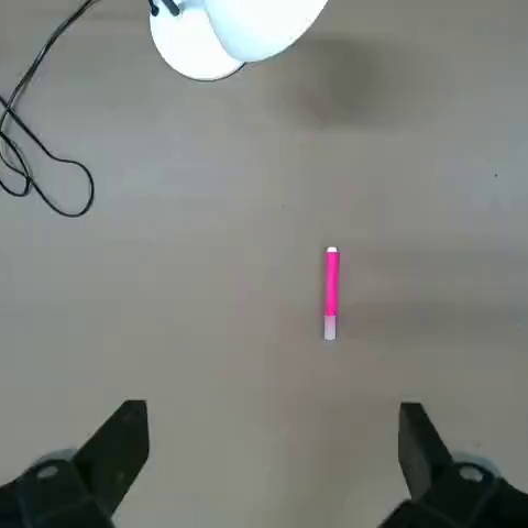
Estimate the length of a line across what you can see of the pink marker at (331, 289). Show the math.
Actual size ~ 13.3 cm
Opposite edges: (331, 246), (331, 339)
Size in the image = 339 - 246 = 93 px
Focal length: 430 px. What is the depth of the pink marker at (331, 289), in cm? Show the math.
Depth = focal length * actual size / size in the image = 430 * 13.3 / 93 = 61.5 cm
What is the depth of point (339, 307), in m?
0.615
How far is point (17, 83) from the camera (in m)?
0.565
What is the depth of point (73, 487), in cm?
9.0
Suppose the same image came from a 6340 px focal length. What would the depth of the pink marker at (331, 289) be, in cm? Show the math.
Depth = focal length * actual size / size in the image = 6340 * 13.3 / 93 = 906.7 cm
